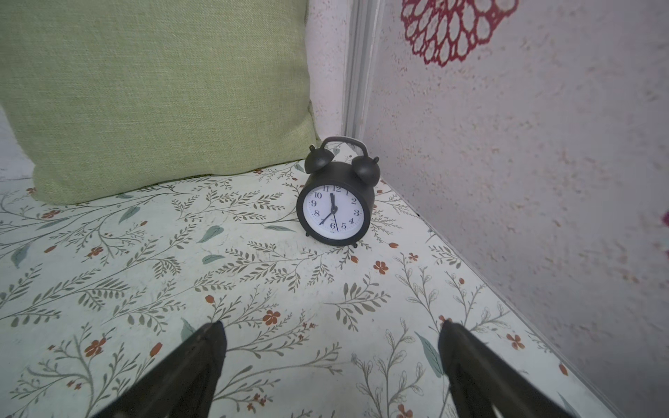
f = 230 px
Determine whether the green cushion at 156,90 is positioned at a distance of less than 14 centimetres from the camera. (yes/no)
No

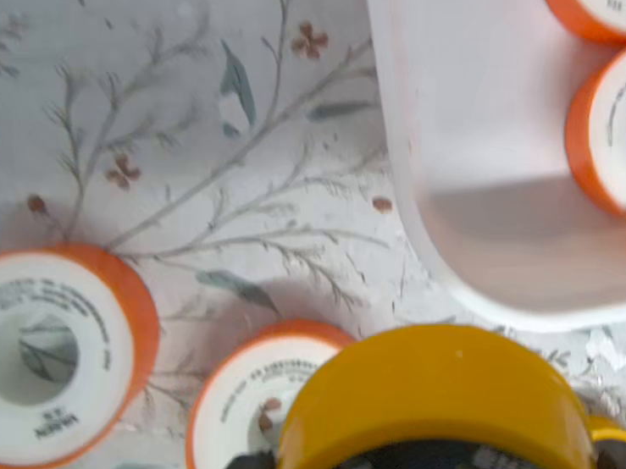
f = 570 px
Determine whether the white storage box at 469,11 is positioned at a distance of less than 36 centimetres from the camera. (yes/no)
Yes

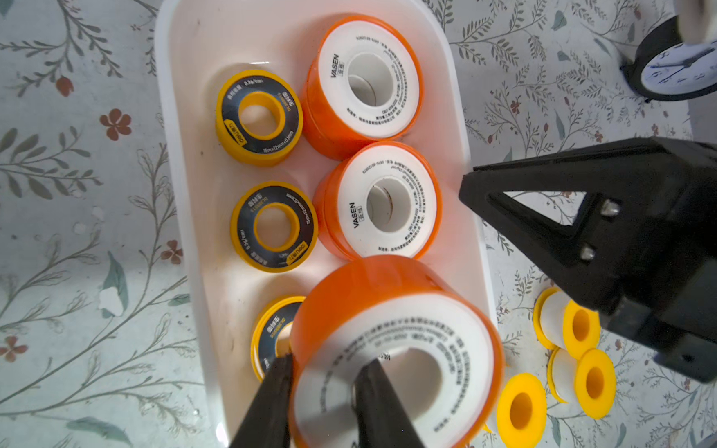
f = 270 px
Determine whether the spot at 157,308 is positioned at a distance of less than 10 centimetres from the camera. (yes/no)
No

